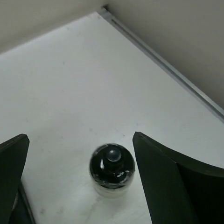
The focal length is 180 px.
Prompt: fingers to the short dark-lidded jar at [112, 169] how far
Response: 0.08 m

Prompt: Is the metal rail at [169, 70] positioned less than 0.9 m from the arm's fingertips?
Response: Yes

